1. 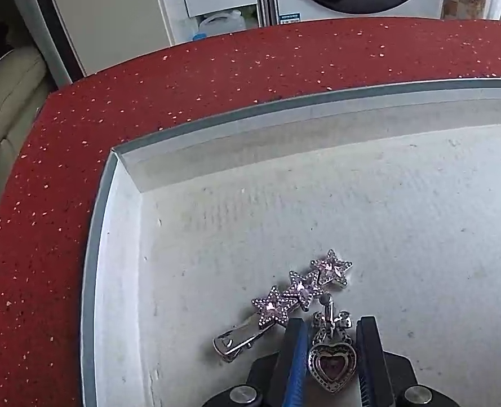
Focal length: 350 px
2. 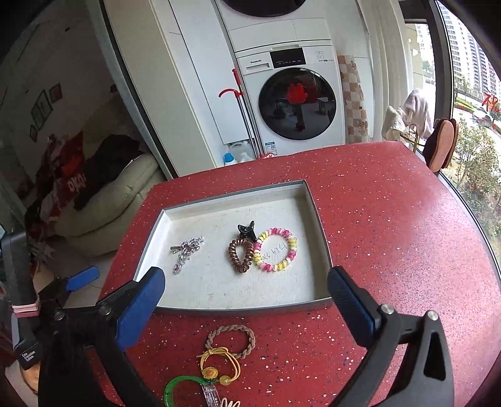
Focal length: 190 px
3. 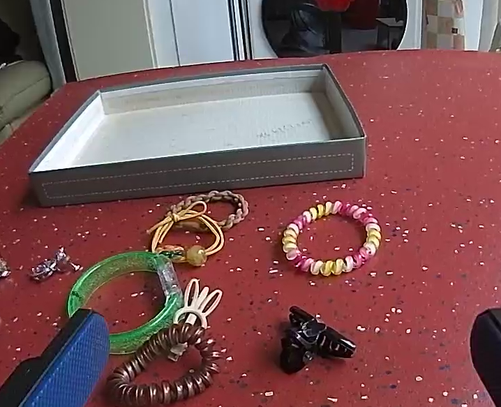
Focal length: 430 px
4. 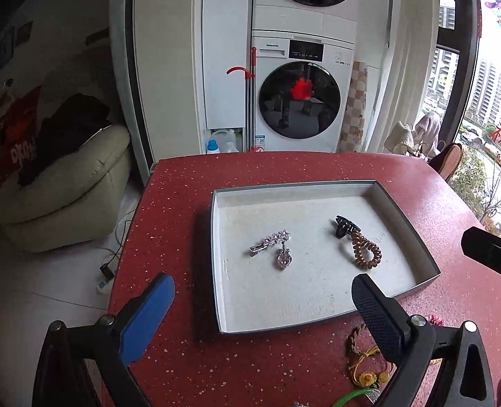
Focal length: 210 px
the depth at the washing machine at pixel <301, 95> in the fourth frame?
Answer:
110.1 centimeters
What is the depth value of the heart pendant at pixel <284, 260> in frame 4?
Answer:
25.8 centimeters
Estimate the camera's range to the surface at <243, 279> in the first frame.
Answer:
14.7 centimeters
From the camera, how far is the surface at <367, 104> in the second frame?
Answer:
100.1 centimeters
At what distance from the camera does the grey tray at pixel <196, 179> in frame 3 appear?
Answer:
34.5 centimeters
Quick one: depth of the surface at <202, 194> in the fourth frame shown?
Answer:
37.3 centimeters
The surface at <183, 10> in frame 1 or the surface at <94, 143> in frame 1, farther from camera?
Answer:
the surface at <183, 10> in frame 1
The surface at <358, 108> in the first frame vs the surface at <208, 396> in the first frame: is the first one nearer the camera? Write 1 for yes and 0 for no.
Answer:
0
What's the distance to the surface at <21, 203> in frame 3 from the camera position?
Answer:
37.7 centimeters
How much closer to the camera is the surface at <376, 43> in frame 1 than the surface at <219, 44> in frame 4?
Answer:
64.7 centimeters
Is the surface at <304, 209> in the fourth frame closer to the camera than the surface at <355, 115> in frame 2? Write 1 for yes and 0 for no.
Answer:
1
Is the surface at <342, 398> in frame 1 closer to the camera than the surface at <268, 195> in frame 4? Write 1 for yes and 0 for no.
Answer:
1
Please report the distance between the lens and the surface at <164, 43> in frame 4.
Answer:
63.8 centimeters
